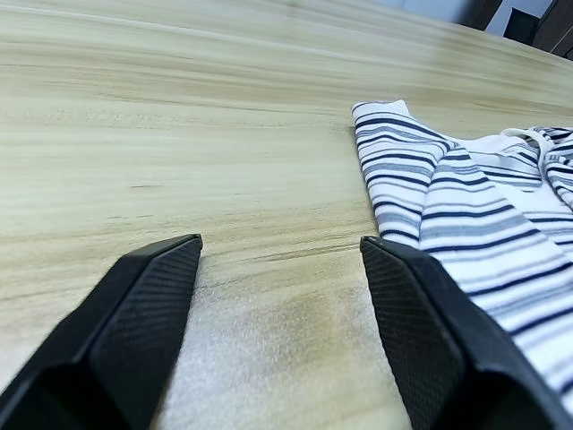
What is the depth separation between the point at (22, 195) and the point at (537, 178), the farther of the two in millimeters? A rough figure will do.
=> 92
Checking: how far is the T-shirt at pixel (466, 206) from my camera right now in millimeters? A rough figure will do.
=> 154
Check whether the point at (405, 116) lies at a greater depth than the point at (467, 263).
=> yes
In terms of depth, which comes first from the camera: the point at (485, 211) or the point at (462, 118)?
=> point at (485, 211)
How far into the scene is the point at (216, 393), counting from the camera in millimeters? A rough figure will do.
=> 82
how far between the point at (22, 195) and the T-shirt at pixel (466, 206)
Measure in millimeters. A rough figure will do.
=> 215
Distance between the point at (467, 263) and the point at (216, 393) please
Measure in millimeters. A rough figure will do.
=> 121
